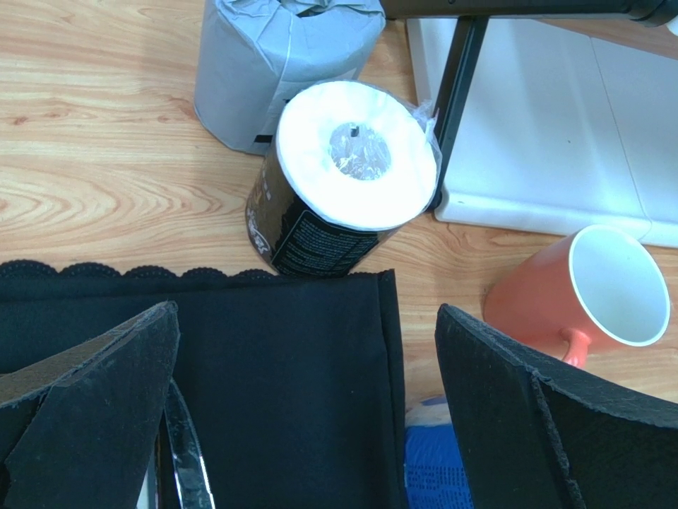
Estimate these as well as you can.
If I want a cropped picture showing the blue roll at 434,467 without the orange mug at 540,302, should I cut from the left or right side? right
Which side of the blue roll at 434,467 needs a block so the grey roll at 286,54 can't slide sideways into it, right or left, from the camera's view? left
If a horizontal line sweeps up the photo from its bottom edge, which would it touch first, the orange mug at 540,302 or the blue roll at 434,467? the blue roll
